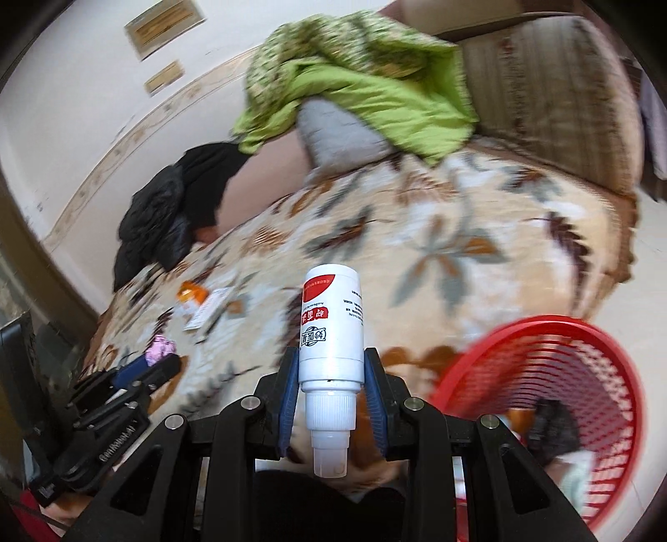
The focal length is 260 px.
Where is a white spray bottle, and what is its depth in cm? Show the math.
Position in the image: (332, 325)
Edge pixels: (298, 370), (364, 371)
Size in the image = sqrt((364 - 298)^2 + (371 - 370)^2) = 66 px
Real size ≈ 2.8 cm
Distance from the camera = focal length * real size / size in the image = 260 * 2.8 / 66 = 11.0 cm
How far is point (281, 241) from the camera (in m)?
0.51
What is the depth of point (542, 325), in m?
0.16
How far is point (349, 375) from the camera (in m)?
0.10
